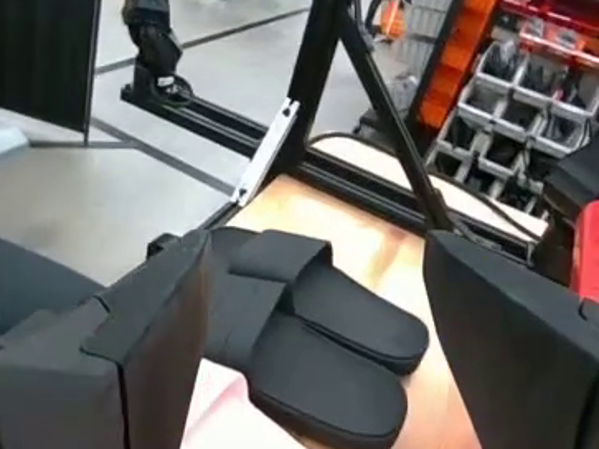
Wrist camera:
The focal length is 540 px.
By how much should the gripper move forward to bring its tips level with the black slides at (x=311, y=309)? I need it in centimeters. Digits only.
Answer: 31.3
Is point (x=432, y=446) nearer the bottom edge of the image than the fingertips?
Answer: yes
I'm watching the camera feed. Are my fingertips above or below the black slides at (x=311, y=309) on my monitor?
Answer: above
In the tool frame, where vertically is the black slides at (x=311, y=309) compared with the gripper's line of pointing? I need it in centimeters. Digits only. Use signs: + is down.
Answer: 23.9
